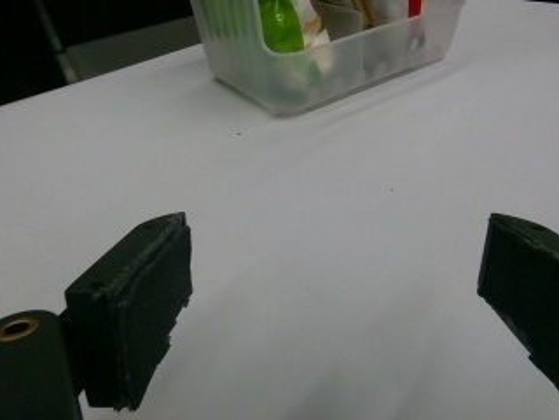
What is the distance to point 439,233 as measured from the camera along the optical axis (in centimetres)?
19.7

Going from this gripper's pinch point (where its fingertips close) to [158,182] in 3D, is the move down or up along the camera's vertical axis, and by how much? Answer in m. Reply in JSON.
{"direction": "up", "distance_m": 0.025}

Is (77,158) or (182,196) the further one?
(77,158)

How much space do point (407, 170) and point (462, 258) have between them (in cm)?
7.5

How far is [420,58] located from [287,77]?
150 millimetres

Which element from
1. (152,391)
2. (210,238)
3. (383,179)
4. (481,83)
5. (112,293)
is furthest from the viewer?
(481,83)

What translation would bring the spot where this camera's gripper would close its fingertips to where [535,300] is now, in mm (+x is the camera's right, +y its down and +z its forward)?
(37, 11, -37)

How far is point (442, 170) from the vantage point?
23.7 centimetres

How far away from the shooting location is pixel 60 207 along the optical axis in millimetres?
240

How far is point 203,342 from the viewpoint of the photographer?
162 mm

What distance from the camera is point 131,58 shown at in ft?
5.48

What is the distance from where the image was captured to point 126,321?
0.223ft

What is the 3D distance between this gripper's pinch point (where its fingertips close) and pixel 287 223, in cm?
10.0

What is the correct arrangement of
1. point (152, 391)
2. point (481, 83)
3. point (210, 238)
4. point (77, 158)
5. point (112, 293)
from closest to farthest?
point (112, 293), point (152, 391), point (210, 238), point (77, 158), point (481, 83)

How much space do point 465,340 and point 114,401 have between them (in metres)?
0.14

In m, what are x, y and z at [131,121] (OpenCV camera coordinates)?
(-0.120, -0.072, 0.316)

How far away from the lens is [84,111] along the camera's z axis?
1.113 ft

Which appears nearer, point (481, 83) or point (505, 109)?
point (505, 109)

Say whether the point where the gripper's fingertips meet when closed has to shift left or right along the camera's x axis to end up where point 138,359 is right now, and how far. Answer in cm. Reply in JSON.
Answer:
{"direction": "left", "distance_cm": 4.3}

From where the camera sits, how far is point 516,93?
0.31m

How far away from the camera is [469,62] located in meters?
0.36

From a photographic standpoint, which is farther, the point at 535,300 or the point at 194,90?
the point at 194,90

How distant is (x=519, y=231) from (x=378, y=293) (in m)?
0.10

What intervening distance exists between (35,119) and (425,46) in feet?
1.14

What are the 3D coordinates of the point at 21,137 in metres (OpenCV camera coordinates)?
(-0.204, -0.058, 0.312)

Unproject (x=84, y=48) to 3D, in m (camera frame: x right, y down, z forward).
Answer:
(-0.765, -0.637, 1.533)

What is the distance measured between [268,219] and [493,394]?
0.438ft
